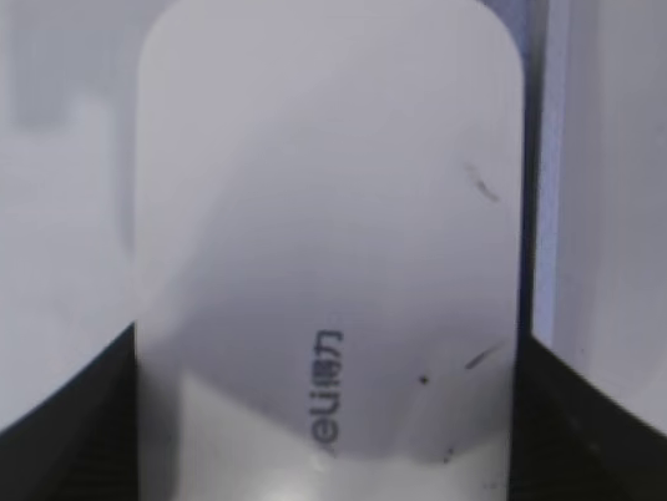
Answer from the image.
What is the Euclidean distance between the point at (581,243) and the point at (499,333)?
1. 36 millimetres
2. 57 millimetres
2. 57 millimetres

Is the point at (581,243) at less than 100 millimetres from the camera?
1. Yes
2. No
2. No

If I'm looking through this camera, how far away is the point at (291,155)?
1. 50 millimetres
2. 95 millimetres
2. 95 millimetres

Is it the point at (54,196) or the point at (493,319) that's farther from the camera?
1. the point at (493,319)
2. the point at (54,196)
2. the point at (54,196)

Let me know the depth of the point at (499,333).
1. 98 millimetres
2. 287 millimetres
3. 489 millimetres
4. 168 millimetres
1. 98 millimetres

What's the z-distance of the point at (213,188) from the camera?
1. 458 millimetres
2. 209 millimetres
3. 95 millimetres
3. 95 millimetres

